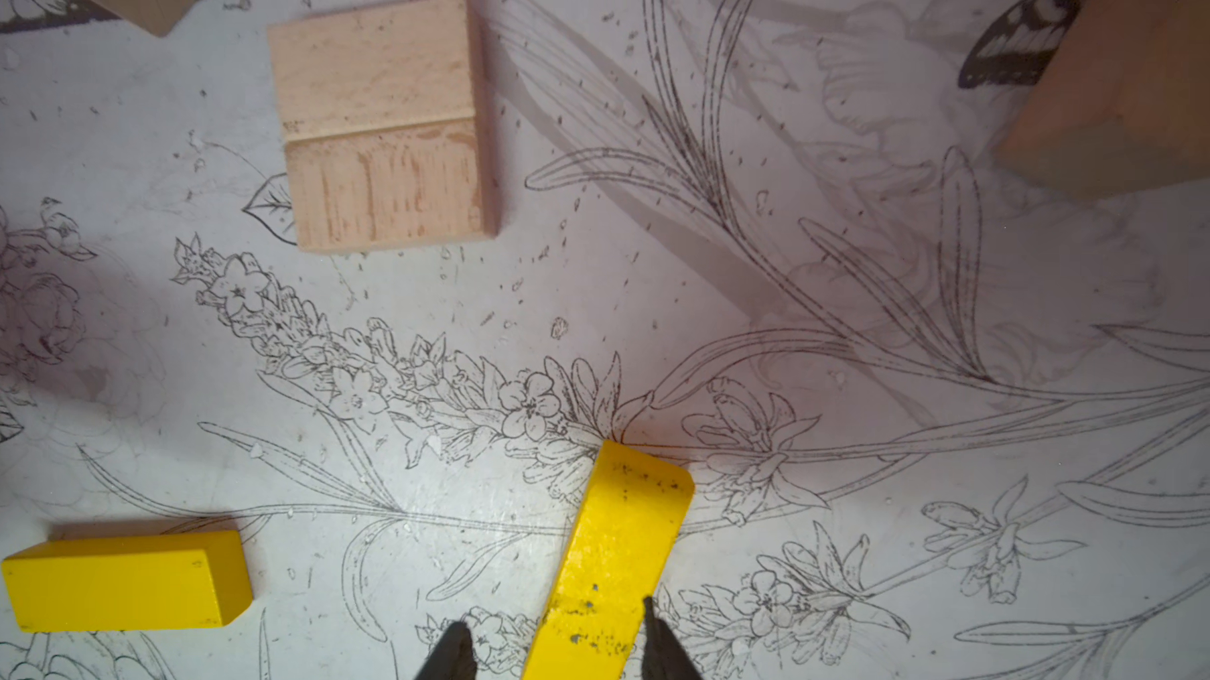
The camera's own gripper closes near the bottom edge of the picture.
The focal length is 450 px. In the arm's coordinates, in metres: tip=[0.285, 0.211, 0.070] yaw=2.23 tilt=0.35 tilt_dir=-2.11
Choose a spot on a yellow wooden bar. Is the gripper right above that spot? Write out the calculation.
Yellow wooden bar: pixel (640, 490)
Spot straight below the gripper: (580, 540)
Gap right in the image ~ 0.018 m
Gap up in the image ~ 0.017 m
Image right, in the arm's axes = (cos(yaw), sin(yaw)) = (cos(2.23), sin(2.23)) = (-0.612, 0.790)
Image up, in the arm's axes = (-sin(yaw), cos(yaw)) = (-0.790, -0.612)
Move = gap right * image right + gap up * image up = 0.018 * (-0.612, 0.790) + 0.017 * (-0.790, -0.612) = (-0.024, 0.004) m
Goal = tip + move = (0.285, 0.211) + (-0.024, 0.004) = (0.261, 0.215) m
Length of the move = sqrt((-0.024)**2 + 0.004**2) = 0.024 m
Lined up (within 0.02 m)? 0.024 >= 0.02, so no
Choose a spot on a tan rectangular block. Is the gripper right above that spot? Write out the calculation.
Tan rectangular block: pixel (381, 65)
Spot straight below the gripper: (580, 540)
Gap right in the image ~ -0.058 m
Gap up in the image ~ 0.130 m
Image right, in the arm's axes = (cos(yaw), sin(yaw)) = (cos(2.23), sin(2.23)) = (-0.612, 0.790)
Image up, in the arm's axes = (-sin(yaw), cos(yaw)) = (-0.790, -0.612)
Move = gap right * image right + gap up * image up = -0.058 * (-0.612, 0.790) + 0.130 * (-0.790, -0.612) = (-0.067, -0.125) m
Goal = tip + move = (0.285, 0.211) + (-0.067, -0.125) = (0.218, 0.086) m
Length of the move = sqrt((-0.067)**2 + (-0.125)**2) = 0.142 m
Lined up (within 0.02 m)? 0.142 >= 0.02, so no
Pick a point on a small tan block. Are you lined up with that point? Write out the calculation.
Small tan block: pixel (381, 188)
Spot straight below the gripper: (580, 540)
Gap right in the image ~ -0.060 m
Gap up in the image ~ 0.099 m
Image right, in the arm's axes = (cos(yaw), sin(yaw)) = (cos(2.23), sin(2.23)) = (-0.612, 0.790)
Image up, in the arm's axes = (-sin(yaw), cos(yaw)) = (-0.790, -0.612)
Move = gap right * image right + gap up * image up = -0.060 * (-0.612, 0.790) + 0.099 * (-0.790, -0.612) = (-0.041, -0.108) m
Goal = tip + move = (0.285, 0.211) + (-0.041, -0.108) = (0.244, 0.103) m
Length of the move = sqrt((-0.041)**2 + (-0.108)**2) = 0.116 m
Lined up (within 0.02 m)? 0.116 >= 0.02, so no
